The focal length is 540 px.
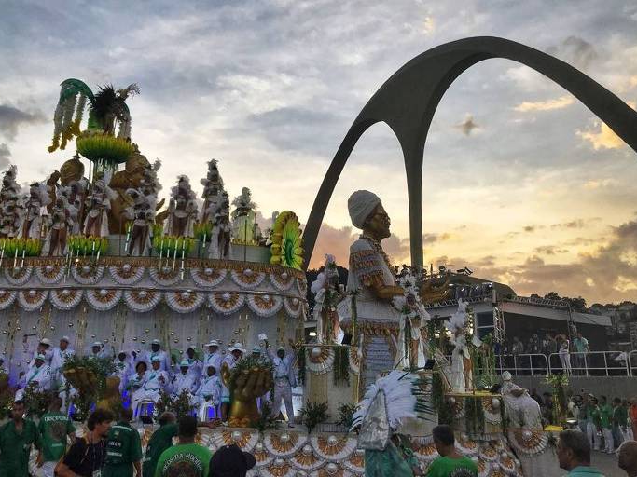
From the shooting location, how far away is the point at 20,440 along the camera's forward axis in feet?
23.8

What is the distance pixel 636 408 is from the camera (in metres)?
15.8

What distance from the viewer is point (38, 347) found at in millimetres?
14957

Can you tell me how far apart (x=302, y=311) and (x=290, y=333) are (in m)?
1.00

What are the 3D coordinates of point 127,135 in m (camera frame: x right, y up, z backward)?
(-8.15, 4.39, -22.94)

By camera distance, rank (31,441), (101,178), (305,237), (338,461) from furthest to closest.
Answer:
(305,237) > (101,178) > (338,461) > (31,441)

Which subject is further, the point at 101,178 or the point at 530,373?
the point at 530,373

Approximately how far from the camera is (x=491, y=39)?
22.0 meters

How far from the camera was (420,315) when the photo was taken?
395 inches

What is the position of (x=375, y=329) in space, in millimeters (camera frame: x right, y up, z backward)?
(1126, -1803, -10714)

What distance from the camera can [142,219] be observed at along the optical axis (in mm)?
16605

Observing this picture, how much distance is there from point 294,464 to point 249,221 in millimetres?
10428

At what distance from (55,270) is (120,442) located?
38.8 feet

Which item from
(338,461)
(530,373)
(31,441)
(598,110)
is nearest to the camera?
(31,441)

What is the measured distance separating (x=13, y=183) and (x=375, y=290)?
14.6 m

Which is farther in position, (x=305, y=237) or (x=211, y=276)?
(x=305, y=237)

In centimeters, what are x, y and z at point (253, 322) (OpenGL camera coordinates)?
(-204, -264, -1686)

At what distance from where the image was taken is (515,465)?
10059 mm

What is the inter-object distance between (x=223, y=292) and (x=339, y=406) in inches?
276

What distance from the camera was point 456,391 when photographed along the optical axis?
431 inches

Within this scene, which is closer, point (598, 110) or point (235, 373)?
point (235, 373)

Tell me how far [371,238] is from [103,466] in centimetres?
639

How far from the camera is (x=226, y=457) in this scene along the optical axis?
4.96 metres
